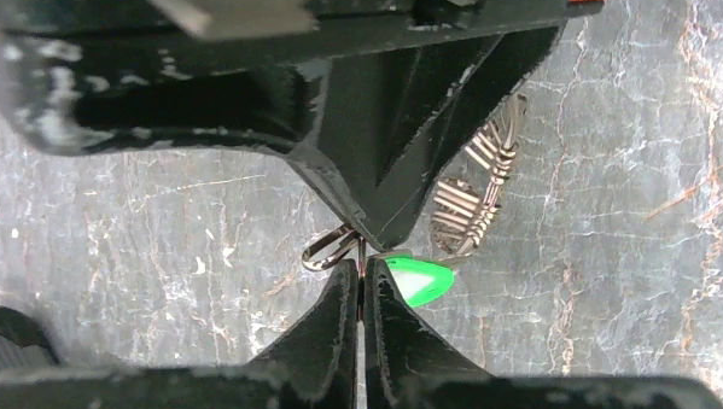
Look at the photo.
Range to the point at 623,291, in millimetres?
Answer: approx. 217 mm
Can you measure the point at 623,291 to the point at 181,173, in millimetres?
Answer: approx. 259 mm
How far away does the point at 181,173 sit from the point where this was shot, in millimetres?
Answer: approx. 333 mm
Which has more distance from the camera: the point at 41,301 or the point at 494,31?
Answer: the point at 41,301
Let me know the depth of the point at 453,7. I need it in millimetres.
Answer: approx. 74 mm
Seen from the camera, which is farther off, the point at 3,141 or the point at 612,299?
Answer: the point at 3,141
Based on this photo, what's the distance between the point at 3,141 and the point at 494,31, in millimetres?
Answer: approx. 465 mm
